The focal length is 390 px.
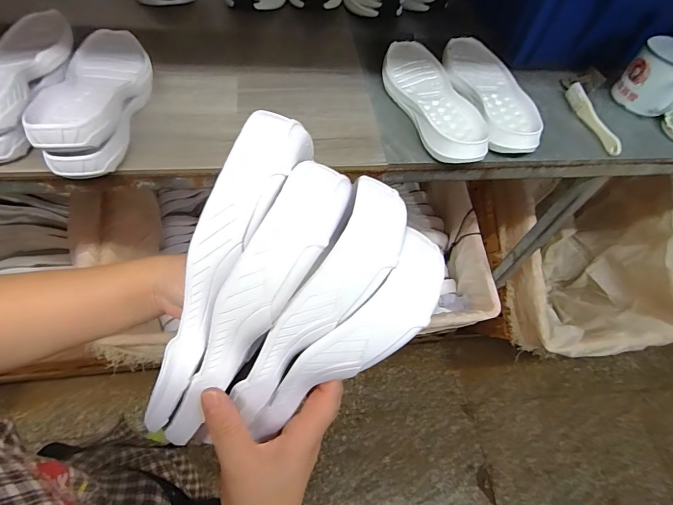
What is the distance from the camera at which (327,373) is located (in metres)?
0.25

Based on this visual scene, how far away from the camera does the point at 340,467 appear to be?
1182 mm

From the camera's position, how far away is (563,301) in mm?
1205

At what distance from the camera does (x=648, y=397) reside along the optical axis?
1.37m

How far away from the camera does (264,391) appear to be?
0.26m

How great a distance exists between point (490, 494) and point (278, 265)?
1321 millimetres

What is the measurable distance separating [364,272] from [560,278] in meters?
1.36

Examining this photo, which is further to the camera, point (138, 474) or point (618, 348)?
point (618, 348)

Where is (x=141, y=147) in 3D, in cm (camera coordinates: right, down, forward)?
(-26.6, -14.3, 53.4)

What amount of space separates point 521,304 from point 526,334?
0.08m

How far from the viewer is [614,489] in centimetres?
121.7

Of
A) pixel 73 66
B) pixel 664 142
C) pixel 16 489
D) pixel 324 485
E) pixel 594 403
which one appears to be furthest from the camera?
pixel 594 403

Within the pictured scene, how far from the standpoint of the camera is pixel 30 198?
41.84 inches

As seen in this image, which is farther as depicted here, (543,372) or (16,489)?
(543,372)

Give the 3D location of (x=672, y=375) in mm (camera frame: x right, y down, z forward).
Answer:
(1216, 445, 1415)

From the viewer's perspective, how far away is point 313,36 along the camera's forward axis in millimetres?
710

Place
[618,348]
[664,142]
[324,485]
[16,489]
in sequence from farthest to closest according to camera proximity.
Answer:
1. [324,485]
2. [618,348]
3. [664,142]
4. [16,489]

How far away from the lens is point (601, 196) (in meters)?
1.25

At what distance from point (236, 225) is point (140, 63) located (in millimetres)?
513

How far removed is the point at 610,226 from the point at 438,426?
0.83m

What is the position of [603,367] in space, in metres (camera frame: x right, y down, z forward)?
(0.976, 0.421, 1.430)

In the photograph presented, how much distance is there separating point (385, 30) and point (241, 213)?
720mm

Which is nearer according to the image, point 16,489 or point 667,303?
point 16,489
